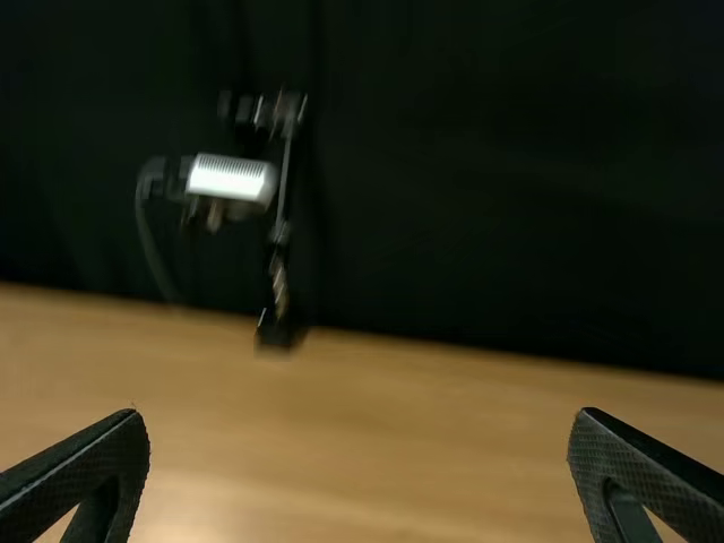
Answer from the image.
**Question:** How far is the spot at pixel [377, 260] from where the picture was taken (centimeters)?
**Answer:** ~66.9 centimeters.

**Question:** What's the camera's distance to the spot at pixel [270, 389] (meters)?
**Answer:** ~0.553 meters.

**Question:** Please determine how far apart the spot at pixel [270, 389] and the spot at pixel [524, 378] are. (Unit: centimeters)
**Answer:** ~32.7 centimeters.

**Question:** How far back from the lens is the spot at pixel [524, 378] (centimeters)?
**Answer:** ~57.0 centimeters.

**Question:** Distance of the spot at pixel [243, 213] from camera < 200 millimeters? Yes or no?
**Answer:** No.

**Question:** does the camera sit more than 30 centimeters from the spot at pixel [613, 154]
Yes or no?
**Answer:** Yes.

